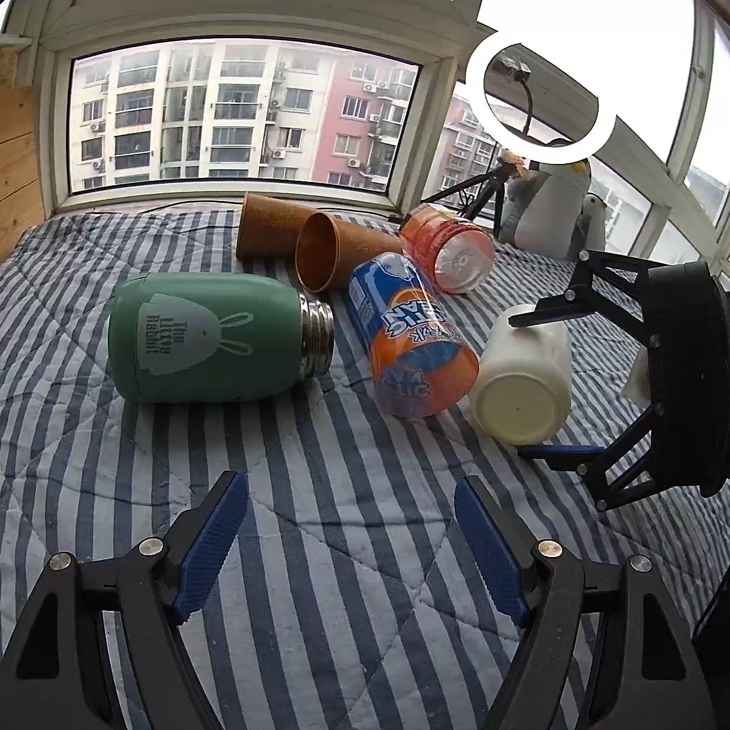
Input: Suppose an object were set at the exact midpoint of the green flask and the white cup at pixel (519, 396). Would it show up left of the green flask in the image?
Output: no
Input: If the camera rolled a half turn around its lens axis, which side of the image would the green flask be on, left or right?
Output: right
Input: To move the white cup at pixel (519, 396) off the picture by the shortest route, should it be slid right or left?
Output: right
